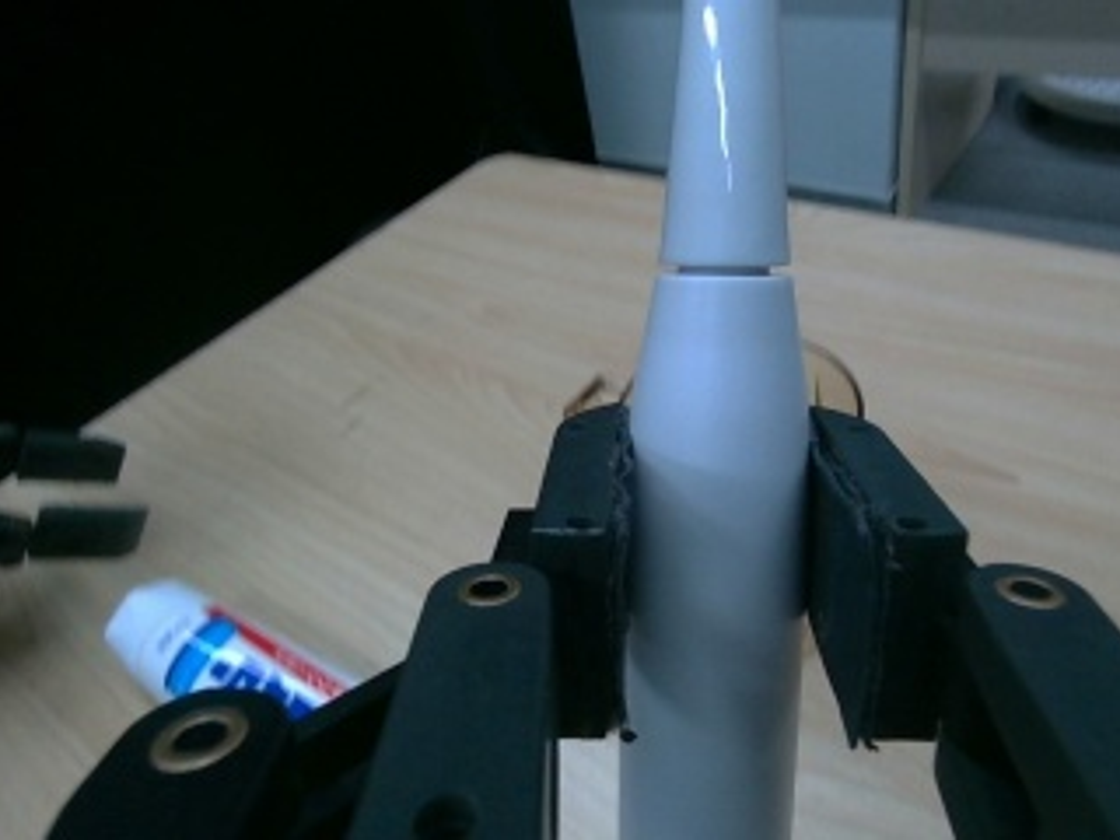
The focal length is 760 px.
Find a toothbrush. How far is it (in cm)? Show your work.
Position in the image: (712, 509)
Edge pixels: (631, 418), (805, 423)
Size in the image = √((805 - 631)² + (423 - 418)²) = 174 px
Real size ≈ 2.1 cm
Depth = focal length · real size / size in the image = 760 · 2.1 / 174 = 9.2 cm
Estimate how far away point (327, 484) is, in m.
0.393
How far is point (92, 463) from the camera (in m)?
0.369
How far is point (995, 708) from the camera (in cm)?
6.2
